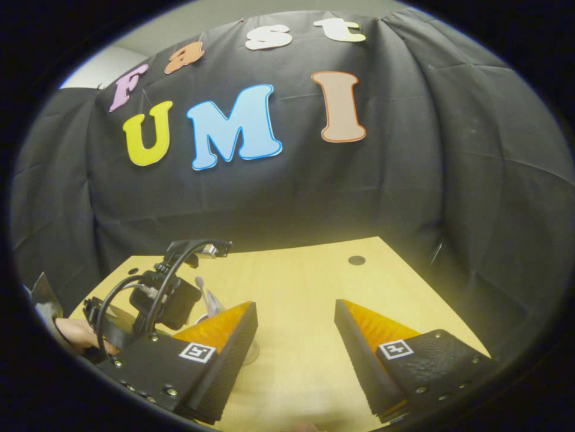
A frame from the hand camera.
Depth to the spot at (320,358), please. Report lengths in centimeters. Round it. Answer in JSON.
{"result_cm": 23}

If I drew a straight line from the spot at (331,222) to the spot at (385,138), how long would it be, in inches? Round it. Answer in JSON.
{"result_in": 15}

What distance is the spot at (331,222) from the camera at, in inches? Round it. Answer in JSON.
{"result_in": 26}

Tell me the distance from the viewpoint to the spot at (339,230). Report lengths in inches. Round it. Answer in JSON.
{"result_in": 26}

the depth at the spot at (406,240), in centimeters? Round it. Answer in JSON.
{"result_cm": 61}

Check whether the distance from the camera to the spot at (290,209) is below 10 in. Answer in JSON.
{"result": false}

